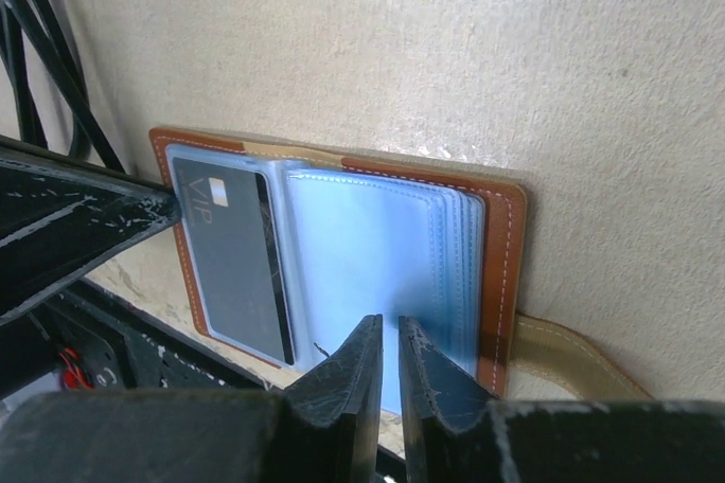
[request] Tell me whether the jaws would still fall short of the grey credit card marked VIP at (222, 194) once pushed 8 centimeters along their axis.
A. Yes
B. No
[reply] B
